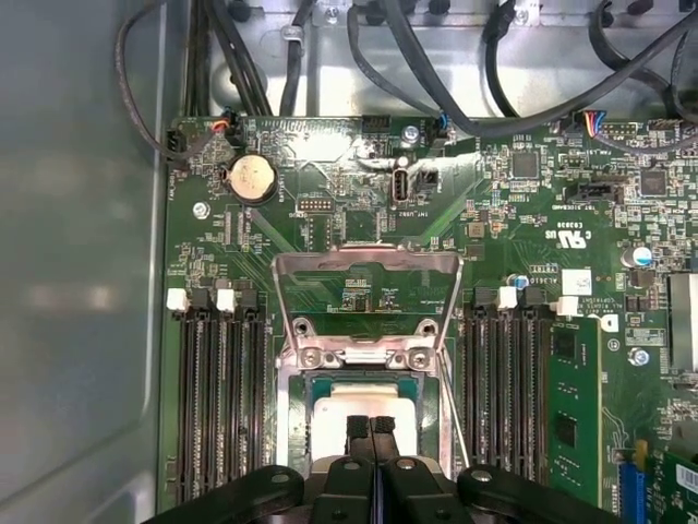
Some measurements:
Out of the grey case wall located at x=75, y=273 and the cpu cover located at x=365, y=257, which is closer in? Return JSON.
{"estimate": "grey case wall"}
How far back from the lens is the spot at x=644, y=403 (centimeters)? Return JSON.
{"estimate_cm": 19}
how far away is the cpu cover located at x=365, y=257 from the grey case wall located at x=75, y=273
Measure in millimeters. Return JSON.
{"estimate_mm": 108}
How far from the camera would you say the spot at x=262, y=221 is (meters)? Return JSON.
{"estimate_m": 0.20}
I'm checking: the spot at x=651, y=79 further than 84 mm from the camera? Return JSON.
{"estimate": true}
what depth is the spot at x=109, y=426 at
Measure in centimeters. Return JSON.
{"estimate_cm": 16}
